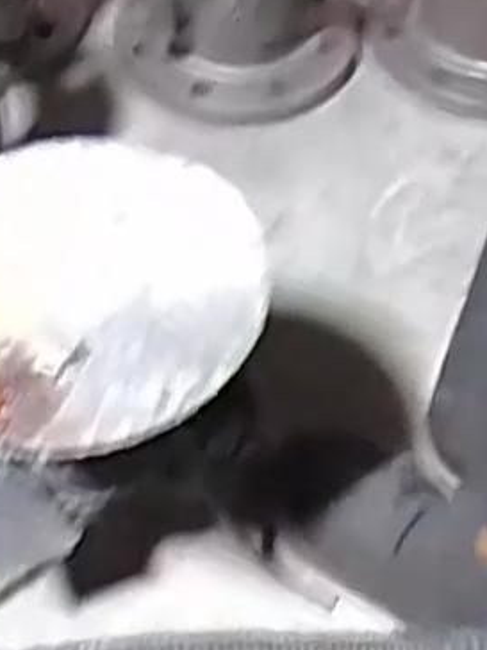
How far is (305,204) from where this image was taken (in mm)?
865

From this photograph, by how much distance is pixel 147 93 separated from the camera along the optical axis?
914 mm

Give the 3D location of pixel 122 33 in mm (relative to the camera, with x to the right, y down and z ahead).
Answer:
(-94, -227, 913)

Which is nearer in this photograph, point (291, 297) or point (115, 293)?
point (115, 293)

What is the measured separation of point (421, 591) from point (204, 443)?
0.14 metres

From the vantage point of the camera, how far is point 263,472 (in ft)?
2.16

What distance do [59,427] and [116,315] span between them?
0.06 m

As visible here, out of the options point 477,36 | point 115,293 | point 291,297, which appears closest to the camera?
point 115,293

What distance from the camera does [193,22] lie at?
0.88 metres

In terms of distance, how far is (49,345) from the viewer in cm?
50.1

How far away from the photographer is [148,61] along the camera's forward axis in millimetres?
913

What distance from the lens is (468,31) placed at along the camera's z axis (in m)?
0.91

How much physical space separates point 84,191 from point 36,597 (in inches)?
10.03

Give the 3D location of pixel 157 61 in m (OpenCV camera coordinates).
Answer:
(-0.066, -0.204, 0.911)

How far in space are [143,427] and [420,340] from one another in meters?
0.38

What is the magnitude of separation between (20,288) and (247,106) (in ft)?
1.41

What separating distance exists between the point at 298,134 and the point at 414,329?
0.19 metres

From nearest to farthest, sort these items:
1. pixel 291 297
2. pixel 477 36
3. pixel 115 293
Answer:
pixel 115 293 < pixel 291 297 < pixel 477 36

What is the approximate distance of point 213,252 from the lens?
20.98 inches

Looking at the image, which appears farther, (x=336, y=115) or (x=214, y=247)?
(x=336, y=115)

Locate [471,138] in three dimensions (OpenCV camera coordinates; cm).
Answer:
(17.8, -14.6, 90.0)

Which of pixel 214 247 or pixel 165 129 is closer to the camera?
pixel 214 247

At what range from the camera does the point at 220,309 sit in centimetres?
51.3
